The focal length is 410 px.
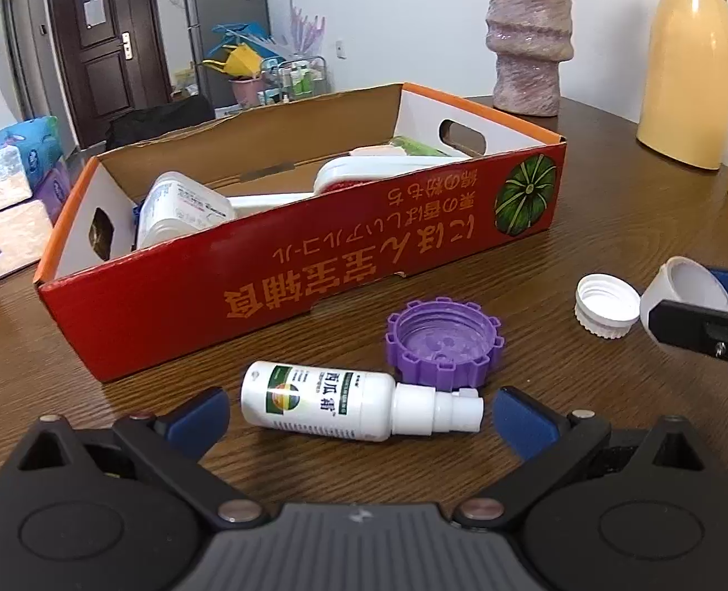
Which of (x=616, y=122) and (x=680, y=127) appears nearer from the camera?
(x=680, y=127)

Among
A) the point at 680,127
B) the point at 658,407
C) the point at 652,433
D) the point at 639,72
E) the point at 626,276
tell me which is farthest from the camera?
the point at 639,72

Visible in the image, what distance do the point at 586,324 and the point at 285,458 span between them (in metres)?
0.171

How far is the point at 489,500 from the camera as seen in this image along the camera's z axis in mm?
62

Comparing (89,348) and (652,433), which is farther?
(89,348)

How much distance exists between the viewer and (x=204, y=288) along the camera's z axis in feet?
0.627

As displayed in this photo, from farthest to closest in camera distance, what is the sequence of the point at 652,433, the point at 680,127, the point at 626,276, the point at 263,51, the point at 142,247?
1. the point at 263,51
2. the point at 680,127
3. the point at 626,276
4. the point at 142,247
5. the point at 652,433

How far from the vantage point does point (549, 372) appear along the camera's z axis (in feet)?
0.622

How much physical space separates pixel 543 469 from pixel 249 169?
38.6 centimetres

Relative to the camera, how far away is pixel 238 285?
199mm

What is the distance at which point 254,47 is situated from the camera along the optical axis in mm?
2130

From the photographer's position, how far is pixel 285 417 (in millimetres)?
157

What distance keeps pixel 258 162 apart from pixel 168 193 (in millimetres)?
182

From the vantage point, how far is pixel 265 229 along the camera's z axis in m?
0.187

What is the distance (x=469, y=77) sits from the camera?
102.7 cm

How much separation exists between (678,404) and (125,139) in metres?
1.788

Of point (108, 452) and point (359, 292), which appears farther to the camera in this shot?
point (359, 292)

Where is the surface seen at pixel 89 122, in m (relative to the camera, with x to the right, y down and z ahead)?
(-2.953, -1.847, 3.457)

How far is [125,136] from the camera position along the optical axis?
1377mm

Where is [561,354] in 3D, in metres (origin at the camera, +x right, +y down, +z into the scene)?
(0.102, 0.031, 0.197)

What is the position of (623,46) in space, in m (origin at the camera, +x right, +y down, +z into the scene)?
(0.490, -0.467, 0.560)

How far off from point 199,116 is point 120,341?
150.3 cm

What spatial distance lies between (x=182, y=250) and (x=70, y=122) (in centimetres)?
469.3
